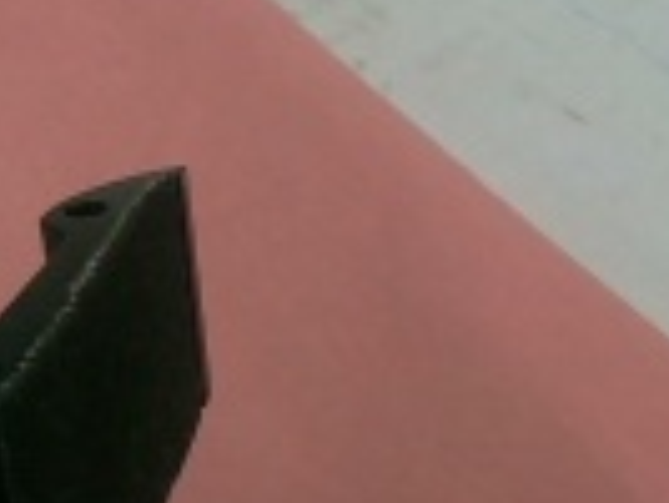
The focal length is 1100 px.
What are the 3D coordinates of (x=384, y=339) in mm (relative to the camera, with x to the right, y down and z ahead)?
(9, 15, 187)

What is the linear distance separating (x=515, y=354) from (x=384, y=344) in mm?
22

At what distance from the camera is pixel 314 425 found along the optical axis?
0.177 meters

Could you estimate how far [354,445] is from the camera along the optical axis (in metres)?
0.174

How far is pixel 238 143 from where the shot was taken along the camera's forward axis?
22.3 centimetres

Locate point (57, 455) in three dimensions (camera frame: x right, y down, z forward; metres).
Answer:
(-0.018, 0.014, 0.076)

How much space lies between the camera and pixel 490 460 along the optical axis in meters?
0.170

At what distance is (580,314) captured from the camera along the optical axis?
18.8cm

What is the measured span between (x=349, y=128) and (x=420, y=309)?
0.048 meters

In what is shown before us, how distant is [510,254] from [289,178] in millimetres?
46

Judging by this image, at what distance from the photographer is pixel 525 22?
24.0 centimetres

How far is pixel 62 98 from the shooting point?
9.38 inches

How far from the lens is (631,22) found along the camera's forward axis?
23.7cm

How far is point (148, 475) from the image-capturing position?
0.092m

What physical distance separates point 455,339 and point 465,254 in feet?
0.064

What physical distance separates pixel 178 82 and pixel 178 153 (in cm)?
2.2

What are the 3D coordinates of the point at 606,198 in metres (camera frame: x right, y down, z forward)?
(0.052, -0.010, 0.206)

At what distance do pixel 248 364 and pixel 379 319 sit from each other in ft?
0.077
